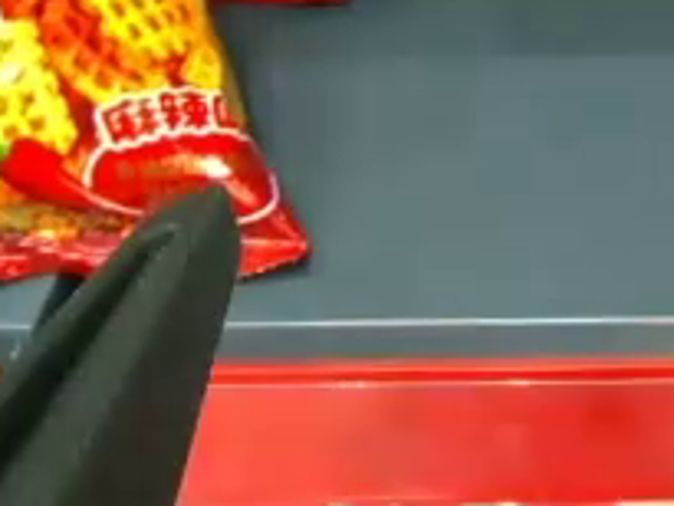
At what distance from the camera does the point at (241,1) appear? 32.7 cm
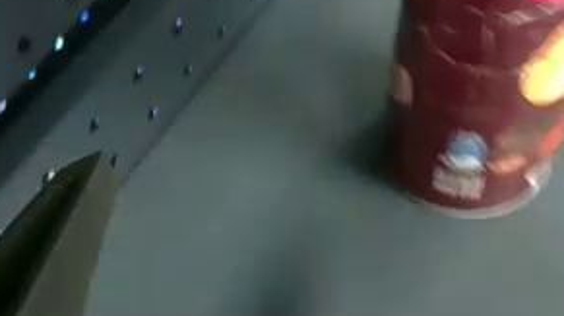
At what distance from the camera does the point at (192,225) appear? 23.2 cm
